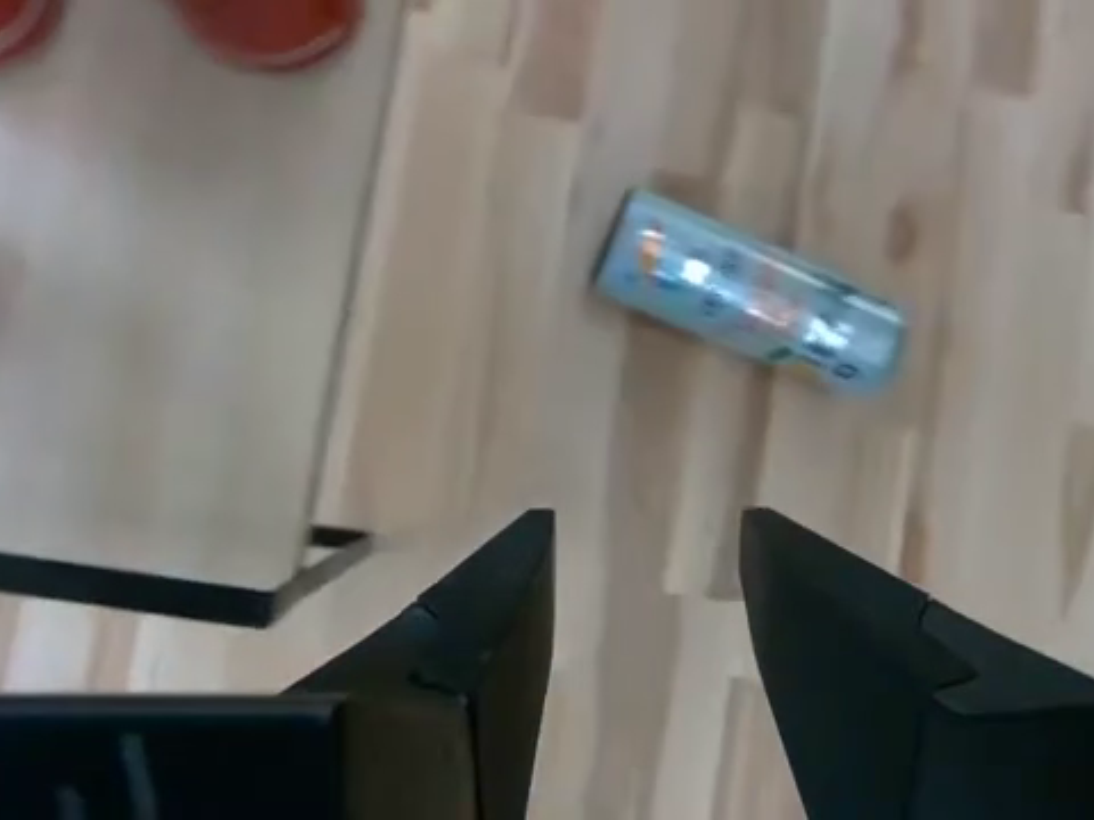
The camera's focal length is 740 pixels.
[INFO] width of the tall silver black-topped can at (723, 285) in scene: 55 millimetres
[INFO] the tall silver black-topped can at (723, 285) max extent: 158 millimetres
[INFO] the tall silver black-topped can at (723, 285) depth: 364 millimetres
